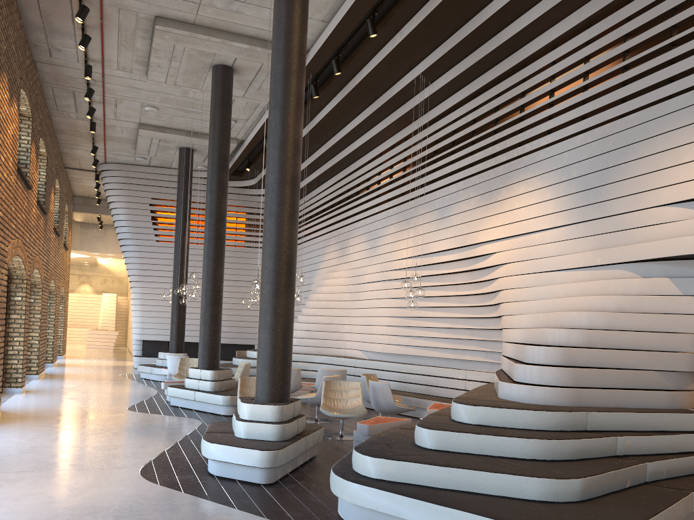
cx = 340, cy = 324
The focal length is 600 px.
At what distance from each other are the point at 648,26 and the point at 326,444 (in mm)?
6034

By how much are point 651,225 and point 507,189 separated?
98.0 inches

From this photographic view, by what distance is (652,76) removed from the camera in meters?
6.08

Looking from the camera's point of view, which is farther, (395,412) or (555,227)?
(395,412)

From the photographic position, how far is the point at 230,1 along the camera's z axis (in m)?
8.57

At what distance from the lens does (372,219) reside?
41.2 ft

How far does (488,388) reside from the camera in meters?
6.82

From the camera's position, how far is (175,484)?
5550 mm

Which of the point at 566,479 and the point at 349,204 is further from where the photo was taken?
the point at 349,204

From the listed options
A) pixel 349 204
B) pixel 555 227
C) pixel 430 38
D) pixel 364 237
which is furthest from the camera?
pixel 349 204

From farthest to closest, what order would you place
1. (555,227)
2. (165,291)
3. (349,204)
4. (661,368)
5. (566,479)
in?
(165,291) → (349,204) → (555,227) → (661,368) → (566,479)

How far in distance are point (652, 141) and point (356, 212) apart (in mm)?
7966

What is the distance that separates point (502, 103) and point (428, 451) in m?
5.89

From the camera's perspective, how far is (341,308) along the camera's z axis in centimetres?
1356

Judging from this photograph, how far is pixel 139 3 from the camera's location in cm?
876

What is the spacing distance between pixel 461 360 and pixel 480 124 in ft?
12.9

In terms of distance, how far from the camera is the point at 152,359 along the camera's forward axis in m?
18.5

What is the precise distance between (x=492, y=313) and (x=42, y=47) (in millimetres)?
8865

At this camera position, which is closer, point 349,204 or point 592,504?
point 592,504

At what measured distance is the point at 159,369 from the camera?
14.8m

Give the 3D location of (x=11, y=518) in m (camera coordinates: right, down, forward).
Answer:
(-2.42, 1.43, 4.40)

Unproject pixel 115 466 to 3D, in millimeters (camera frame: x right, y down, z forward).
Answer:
(-2294, 1448, 6105)

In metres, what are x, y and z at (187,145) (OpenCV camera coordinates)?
(-3.89, -4.56, 15.24)
